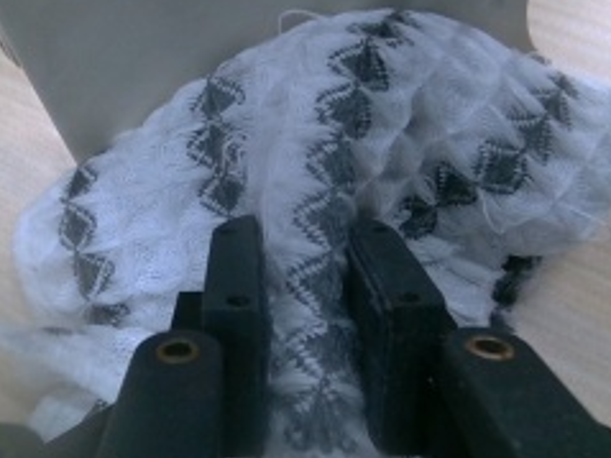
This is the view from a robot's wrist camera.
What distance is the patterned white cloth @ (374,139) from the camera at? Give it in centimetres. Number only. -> 9.9
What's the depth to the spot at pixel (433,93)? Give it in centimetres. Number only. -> 10.8
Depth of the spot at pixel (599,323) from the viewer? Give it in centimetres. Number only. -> 14.0
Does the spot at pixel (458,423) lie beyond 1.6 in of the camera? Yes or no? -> yes
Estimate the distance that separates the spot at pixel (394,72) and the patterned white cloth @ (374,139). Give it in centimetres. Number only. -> 1.4
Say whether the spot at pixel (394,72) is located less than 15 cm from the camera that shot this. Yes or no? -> yes
